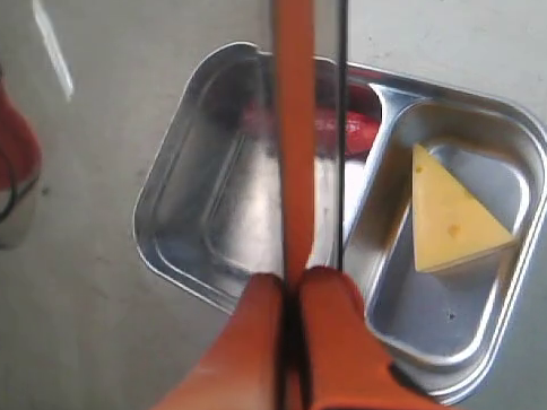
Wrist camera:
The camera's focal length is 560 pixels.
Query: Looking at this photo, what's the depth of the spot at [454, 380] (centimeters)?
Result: 29.8 centimeters.
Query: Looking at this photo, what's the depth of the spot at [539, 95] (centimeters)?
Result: 31.4 centimeters.
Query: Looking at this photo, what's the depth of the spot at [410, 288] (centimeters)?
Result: 32.7 centimeters.
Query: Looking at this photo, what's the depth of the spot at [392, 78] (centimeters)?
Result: 29.1 centimeters.
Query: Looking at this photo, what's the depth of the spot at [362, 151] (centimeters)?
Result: 33.3 centimeters.
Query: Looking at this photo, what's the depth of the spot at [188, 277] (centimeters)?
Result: 33.2 centimeters.
